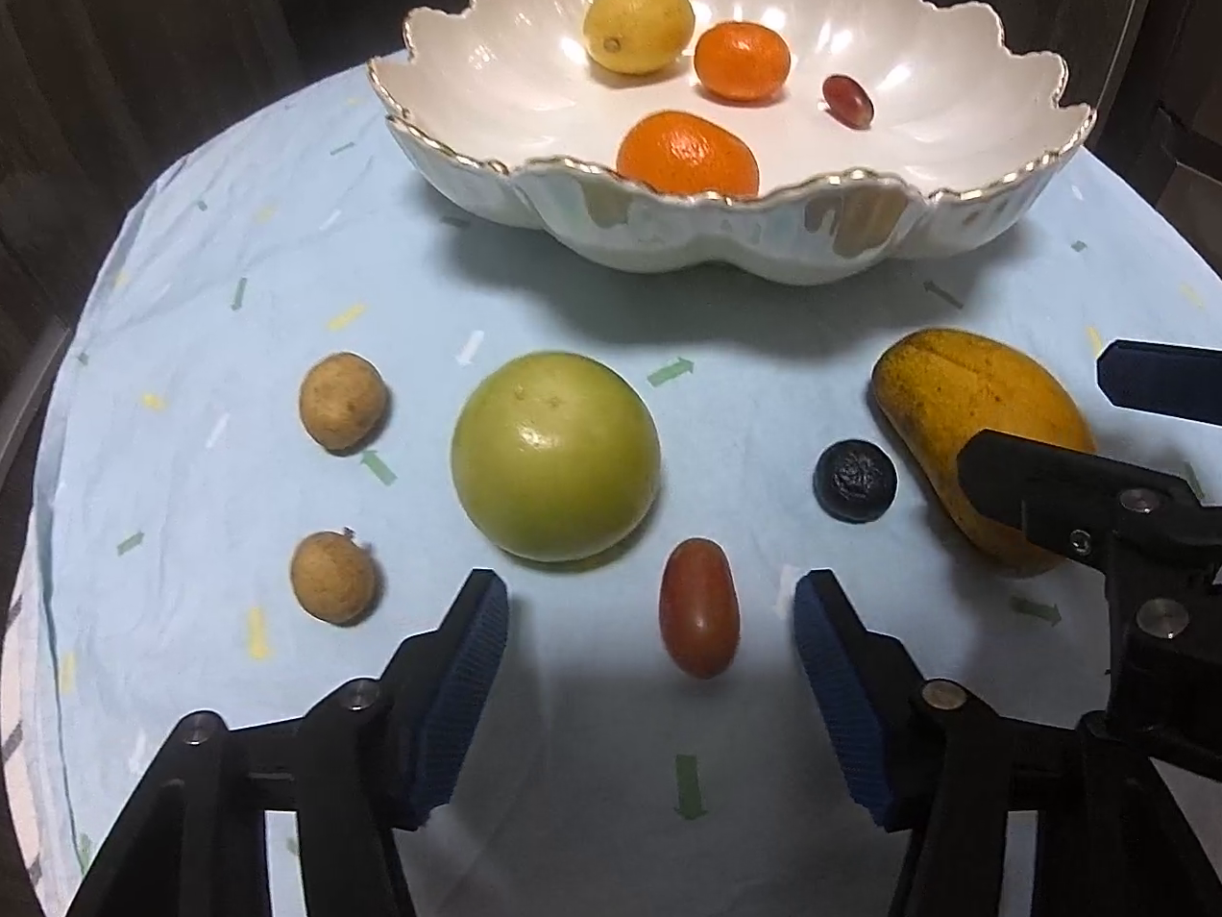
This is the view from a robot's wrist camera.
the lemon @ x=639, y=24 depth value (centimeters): 22.8
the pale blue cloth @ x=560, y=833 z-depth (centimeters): 10.3
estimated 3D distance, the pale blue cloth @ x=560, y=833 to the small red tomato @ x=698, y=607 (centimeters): 5.9
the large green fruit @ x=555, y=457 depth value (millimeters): 114
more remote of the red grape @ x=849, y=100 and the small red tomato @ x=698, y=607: red grape
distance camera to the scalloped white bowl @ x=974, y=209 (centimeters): 12.8
